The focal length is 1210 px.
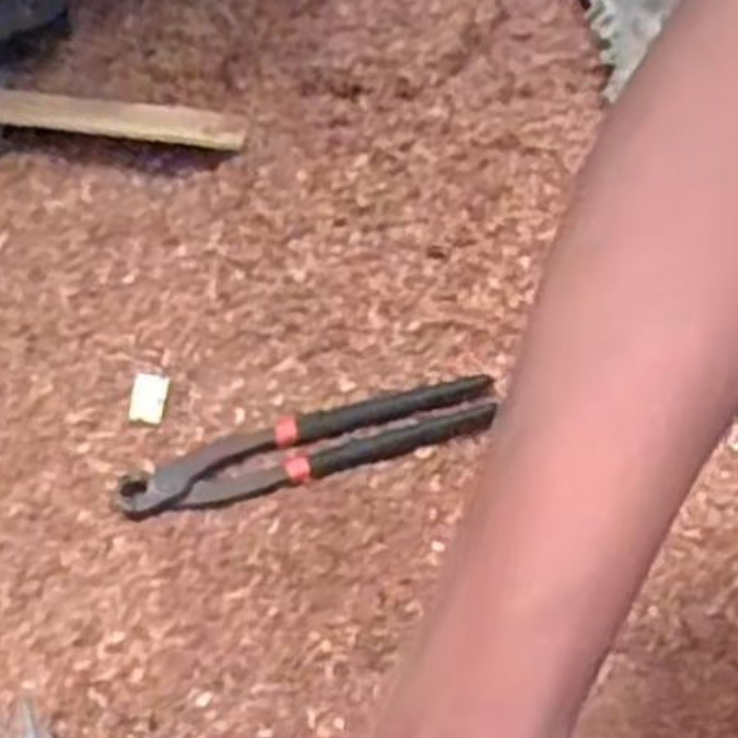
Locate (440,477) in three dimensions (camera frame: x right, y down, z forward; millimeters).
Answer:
(41, 63, 704)

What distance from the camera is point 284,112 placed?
79.1cm

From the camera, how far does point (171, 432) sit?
712 millimetres

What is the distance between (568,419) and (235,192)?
1.736 ft

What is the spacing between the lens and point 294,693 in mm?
620

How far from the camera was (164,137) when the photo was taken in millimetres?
793

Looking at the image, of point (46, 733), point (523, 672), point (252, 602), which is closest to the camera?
point (523, 672)

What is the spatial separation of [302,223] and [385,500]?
18.8 centimetres

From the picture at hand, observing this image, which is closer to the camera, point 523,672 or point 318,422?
point 523,672

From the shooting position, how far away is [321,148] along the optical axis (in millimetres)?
773

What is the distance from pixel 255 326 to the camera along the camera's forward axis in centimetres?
76.3

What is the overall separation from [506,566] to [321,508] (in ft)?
1.292

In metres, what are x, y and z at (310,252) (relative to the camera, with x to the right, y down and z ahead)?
(-0.037, -0.072, 0.760)

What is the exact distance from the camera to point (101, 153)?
0.833 metres

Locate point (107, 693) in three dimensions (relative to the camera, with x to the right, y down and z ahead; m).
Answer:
(-0.134, 0.166, 0.608)

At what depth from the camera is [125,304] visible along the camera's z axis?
76.5 cm

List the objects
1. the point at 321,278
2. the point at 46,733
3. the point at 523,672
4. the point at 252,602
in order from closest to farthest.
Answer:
the point at 523,672 < the point at 46,733 < the point at 252,602 < the point at 321,278

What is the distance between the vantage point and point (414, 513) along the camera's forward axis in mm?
697

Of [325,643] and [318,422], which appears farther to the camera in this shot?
[318,422]

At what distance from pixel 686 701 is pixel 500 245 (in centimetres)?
29.7

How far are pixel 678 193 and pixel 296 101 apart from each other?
510mm

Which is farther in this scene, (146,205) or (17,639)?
(146,205)

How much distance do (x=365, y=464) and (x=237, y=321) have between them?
0.135 meters
